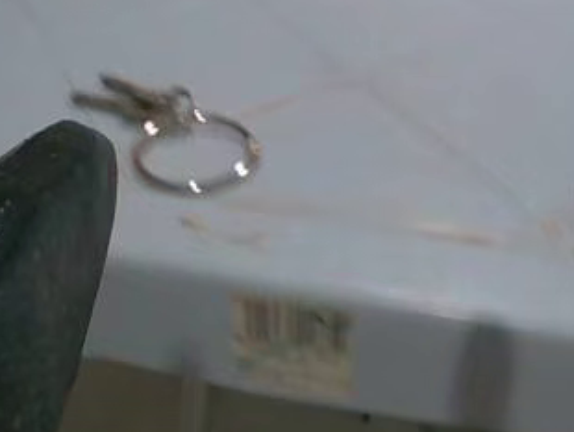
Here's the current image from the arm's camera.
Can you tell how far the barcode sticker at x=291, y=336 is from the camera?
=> 8 inches
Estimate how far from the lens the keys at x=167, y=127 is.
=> 10 inches
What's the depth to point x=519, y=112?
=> 11 inches
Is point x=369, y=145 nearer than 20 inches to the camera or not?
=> yes
